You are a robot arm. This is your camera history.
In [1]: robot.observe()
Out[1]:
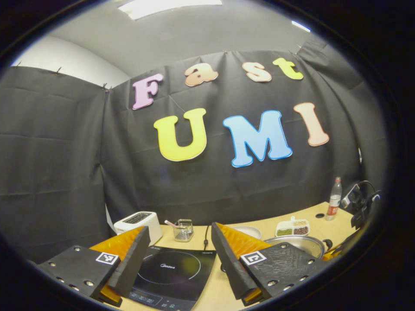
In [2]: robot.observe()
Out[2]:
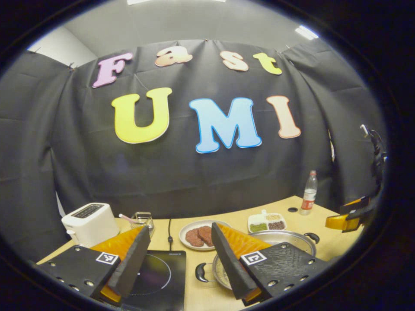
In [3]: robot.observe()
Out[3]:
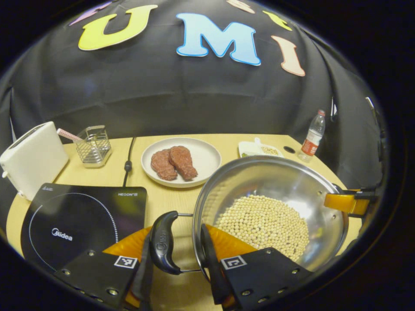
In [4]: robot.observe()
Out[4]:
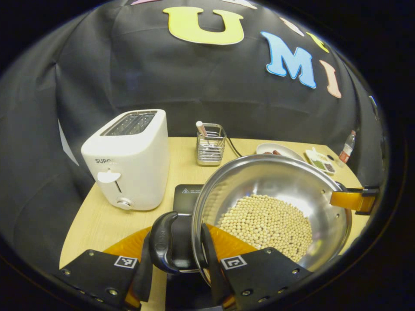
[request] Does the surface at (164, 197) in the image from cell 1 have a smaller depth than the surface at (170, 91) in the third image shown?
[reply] no
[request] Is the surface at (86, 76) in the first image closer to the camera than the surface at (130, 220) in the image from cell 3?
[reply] no
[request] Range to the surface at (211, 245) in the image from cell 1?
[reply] 51.8 cm
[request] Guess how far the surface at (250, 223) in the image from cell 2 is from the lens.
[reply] 51.8 cm
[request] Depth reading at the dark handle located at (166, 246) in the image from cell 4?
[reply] 8.8 cm
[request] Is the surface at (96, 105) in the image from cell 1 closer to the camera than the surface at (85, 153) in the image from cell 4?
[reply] no
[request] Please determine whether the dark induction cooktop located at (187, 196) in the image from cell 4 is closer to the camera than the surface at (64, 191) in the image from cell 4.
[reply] yes
